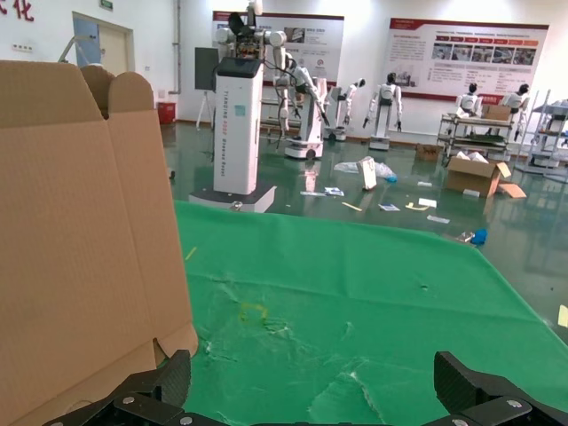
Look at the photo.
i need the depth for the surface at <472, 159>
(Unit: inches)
147.5 in from the camera.

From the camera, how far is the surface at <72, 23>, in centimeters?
Estimated at 410.1 cm.

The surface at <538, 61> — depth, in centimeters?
About 483.2 cm from the camera.

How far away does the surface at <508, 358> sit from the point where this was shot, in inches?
Depth: 16.4 in.

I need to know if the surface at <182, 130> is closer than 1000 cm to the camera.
yes

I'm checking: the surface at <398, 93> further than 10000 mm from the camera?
no

